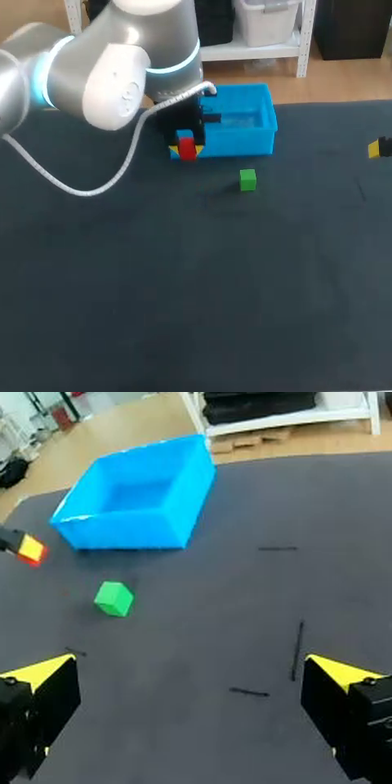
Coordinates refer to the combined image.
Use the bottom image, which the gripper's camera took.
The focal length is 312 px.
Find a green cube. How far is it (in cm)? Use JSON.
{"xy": [112, 596], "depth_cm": 35.6}
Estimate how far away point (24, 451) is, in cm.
364.0
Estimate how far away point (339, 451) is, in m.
1.524
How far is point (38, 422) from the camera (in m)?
3.858
